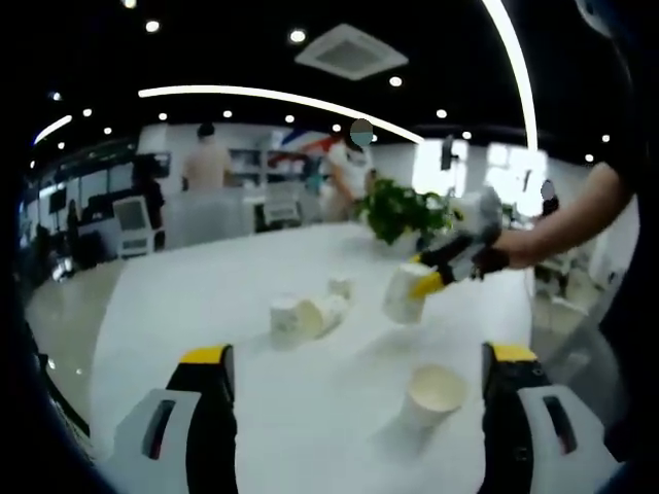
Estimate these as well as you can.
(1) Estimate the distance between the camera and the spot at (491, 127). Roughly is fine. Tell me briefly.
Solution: About 342 cm from the camera.
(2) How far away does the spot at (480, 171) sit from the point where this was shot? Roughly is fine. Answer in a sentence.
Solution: It's roughly 432 cm from the lens.
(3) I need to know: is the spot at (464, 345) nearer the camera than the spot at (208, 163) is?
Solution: yep
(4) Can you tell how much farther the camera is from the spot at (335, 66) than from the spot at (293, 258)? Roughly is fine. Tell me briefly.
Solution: By about 110 cm.
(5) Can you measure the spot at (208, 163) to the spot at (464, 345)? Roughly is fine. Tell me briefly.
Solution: About 254 cm, straight-line.
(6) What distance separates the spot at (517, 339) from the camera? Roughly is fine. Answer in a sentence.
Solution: That's 37 cm.
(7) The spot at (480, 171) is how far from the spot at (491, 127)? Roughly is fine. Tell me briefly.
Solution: Roughly 117 cm in a straight line.
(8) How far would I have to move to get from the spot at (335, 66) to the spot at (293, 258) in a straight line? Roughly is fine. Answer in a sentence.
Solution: It comes to 249 cm.
